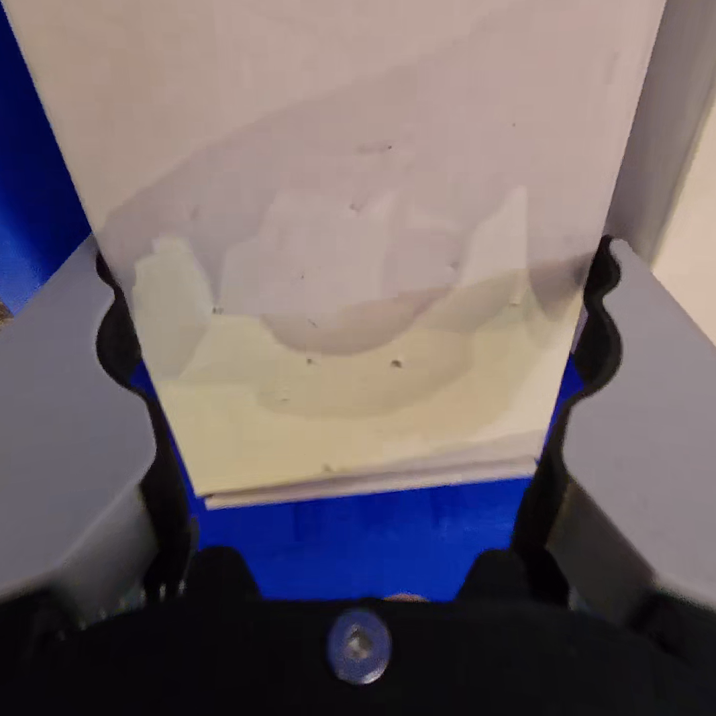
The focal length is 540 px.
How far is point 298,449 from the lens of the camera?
0.518 ft

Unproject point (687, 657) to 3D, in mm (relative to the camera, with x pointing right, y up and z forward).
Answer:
(32, -28, 58)

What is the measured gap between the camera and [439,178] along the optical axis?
0.100 metres

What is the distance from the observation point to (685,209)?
0.374ft

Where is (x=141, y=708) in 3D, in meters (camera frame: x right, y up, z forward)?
(-0.018, -0.029, 0.051)

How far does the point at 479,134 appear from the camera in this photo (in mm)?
94

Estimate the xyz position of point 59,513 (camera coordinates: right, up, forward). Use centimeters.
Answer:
(-3.6, -1.7, 6.8)

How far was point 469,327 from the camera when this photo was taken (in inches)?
5.10

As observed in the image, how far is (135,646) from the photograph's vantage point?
54 mm

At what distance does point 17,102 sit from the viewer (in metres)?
0.114

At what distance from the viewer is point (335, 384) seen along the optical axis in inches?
5.50

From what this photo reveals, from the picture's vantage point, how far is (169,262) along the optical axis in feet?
0.361
